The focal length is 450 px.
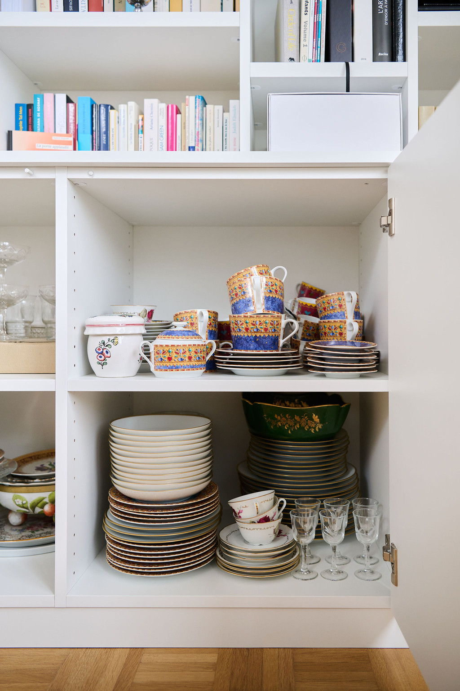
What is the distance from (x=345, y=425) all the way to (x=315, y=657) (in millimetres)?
620

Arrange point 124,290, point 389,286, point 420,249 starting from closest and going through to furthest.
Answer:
point 420,249 → point 389,286 → point 124,290

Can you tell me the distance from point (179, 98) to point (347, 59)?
507 mm

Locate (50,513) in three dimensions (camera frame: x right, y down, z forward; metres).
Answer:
(-0.46, 0.43, 1.16)

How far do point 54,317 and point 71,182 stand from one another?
37 centimetres

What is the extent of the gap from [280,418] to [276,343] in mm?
198

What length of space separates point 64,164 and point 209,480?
29.4 inches

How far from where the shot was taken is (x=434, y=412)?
65 centimetres

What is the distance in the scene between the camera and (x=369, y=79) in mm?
996

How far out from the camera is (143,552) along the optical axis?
968mm

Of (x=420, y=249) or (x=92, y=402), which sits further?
(x=92, y=402)

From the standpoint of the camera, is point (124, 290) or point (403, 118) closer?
point (403, 118)

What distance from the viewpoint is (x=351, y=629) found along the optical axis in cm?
91

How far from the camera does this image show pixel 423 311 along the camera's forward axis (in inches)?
26.6

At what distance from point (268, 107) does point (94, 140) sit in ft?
1.49

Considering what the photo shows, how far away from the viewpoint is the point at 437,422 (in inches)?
25.0

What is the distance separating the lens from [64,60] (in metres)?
1.15

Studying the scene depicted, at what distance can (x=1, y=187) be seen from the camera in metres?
0.96

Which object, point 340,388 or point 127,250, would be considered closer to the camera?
point 340,388

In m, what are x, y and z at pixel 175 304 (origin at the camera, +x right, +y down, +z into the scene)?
(-0.17, -0.12, 1.36)

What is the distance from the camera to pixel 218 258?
4.44ft

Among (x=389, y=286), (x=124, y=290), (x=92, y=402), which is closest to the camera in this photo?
(x=389, y=286)

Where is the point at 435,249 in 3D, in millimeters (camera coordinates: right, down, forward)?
(289, -136, 633)
